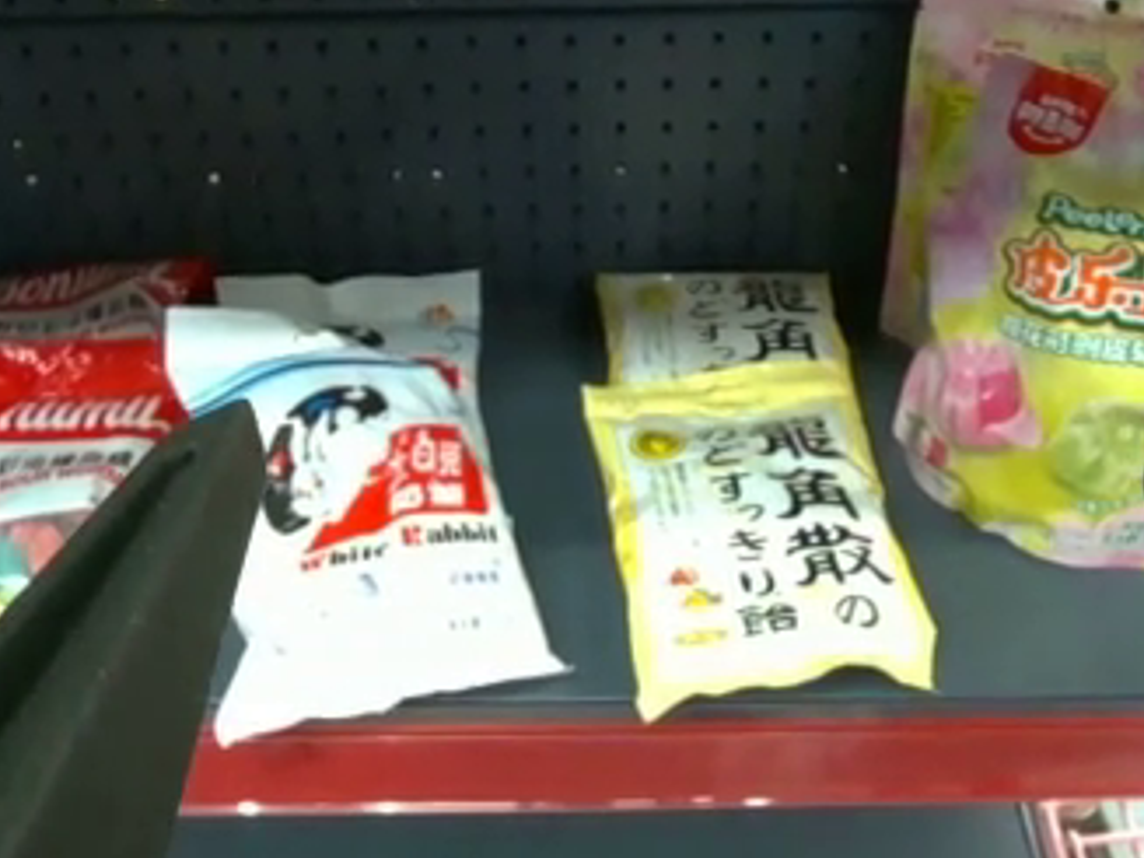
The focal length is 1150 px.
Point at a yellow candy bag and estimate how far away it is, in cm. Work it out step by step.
Location: (764, 569)
Edge pixels: (619, 563), (884, 516)
Apparent span = sqrt((884 - 619)^2 + (563 - 516)^2) = 269 px
Actual span: about 11.6 cm
Distance = focal length * actual span / apparent span = 1150 * 11.6 / 269 = 49.6 cm
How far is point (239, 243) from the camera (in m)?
0.603
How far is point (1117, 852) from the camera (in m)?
0.783
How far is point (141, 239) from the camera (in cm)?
59.9
